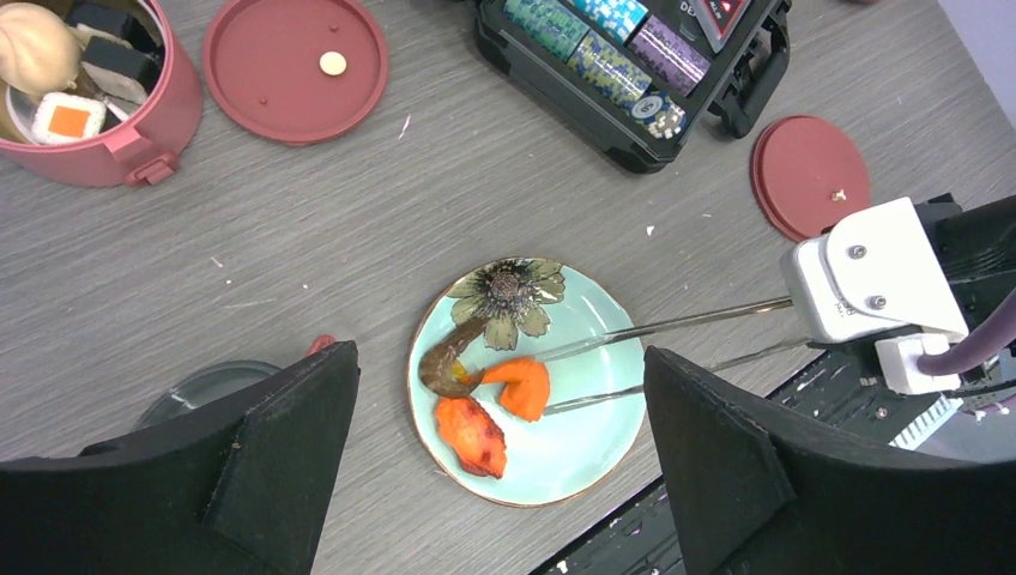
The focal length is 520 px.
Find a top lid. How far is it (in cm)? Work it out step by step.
Location: (294, 54)
Edges: (205, 72), (387, 72)
Size in pixels = 387 - 205 = 182 px
Real size ≈ 14.2 cm
Depth = focal length × real size / size in pixels = 520 × 14.2 / 182 = 40.6 cm
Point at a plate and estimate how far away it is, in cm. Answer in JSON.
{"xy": [566, 449], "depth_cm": 42.4}
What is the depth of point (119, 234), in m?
0.381
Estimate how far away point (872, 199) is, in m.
0.558
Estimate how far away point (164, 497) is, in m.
0.066
